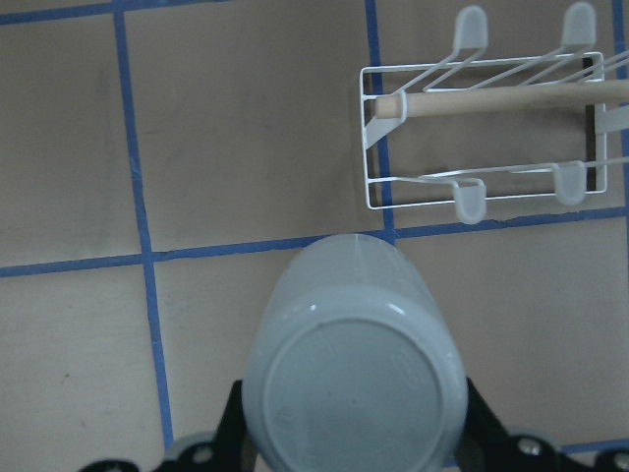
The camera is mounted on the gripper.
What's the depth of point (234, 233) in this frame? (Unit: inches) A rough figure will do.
17 in
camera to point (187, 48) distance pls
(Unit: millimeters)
429 mm
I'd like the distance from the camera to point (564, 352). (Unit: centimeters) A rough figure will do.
46 cm
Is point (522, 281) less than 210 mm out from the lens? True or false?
False
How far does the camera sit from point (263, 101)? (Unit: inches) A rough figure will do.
17 in
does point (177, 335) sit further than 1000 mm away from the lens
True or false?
False
